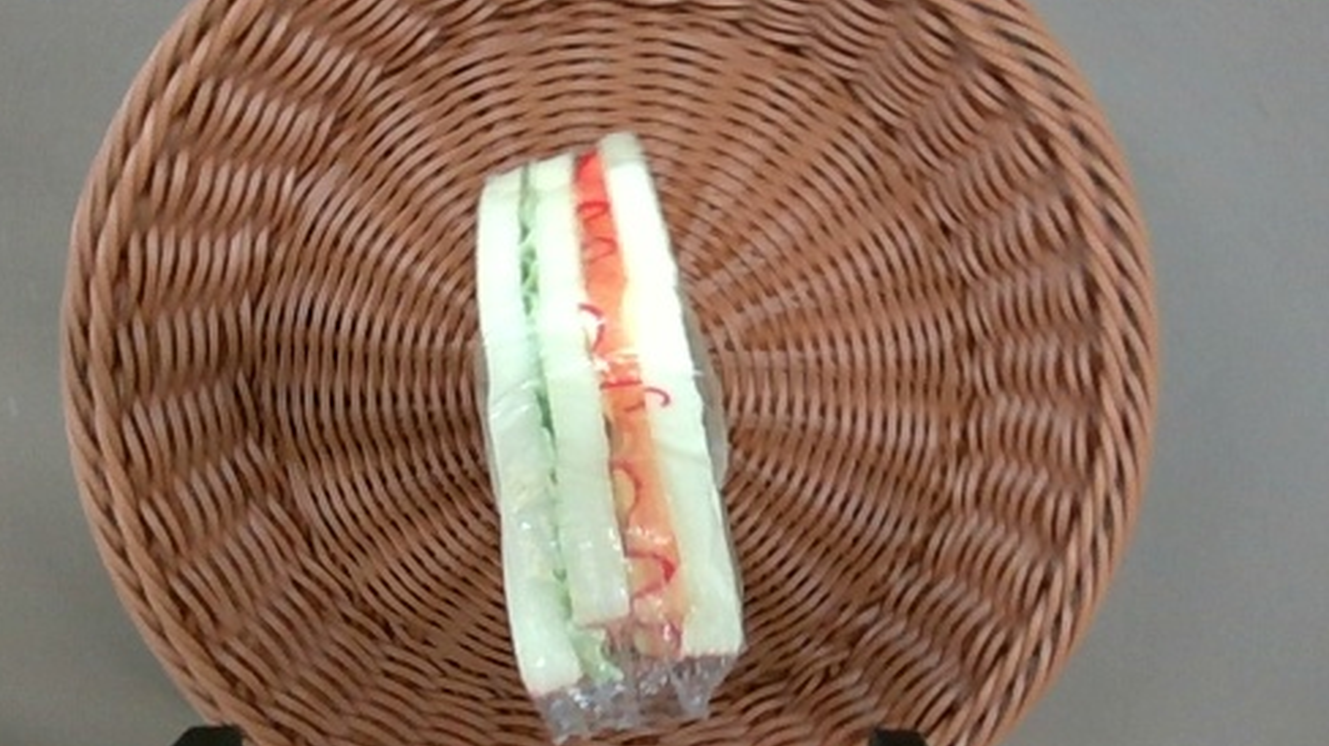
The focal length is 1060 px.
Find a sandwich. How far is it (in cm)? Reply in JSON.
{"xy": [600, 423], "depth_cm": 23.9}
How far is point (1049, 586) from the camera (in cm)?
28.4
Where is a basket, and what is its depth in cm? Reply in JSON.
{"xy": [281, 151], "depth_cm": 30.2}
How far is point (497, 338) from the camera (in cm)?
25.8
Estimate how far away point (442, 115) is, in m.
0.310
